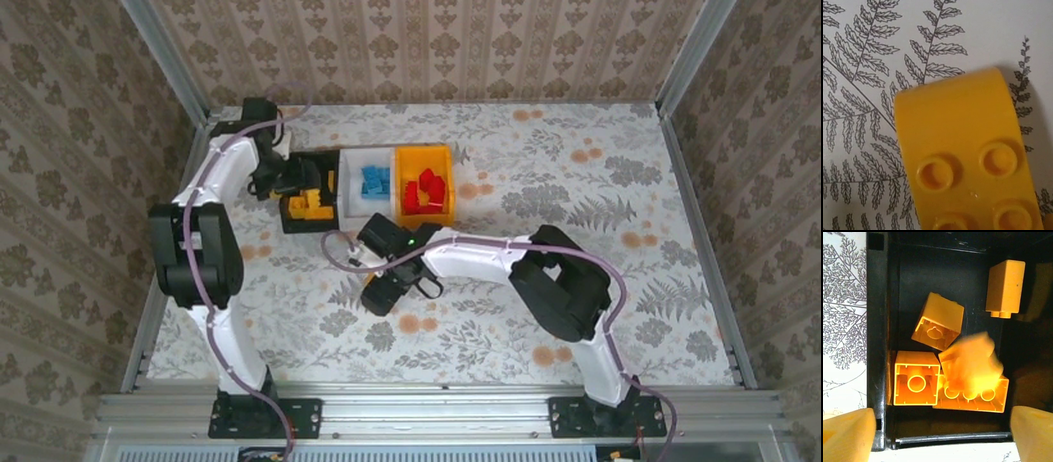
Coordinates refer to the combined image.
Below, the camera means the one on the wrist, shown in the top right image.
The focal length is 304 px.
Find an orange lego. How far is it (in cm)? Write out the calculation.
Location: (968, 169)
Endpoints: (911, 193), (1028, 165)
Apparent size = sqrt((1028 - 911)^2 + (193 - 165)^2) = 120 px
Real size ≈ 3.1 cm
Distance from the camera = focal length * real size / apparent size = 304 * 3.1 / 120 = 7.9 cm
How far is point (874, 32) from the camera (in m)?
0.10
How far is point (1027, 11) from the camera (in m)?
0.09
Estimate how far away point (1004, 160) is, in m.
0.08
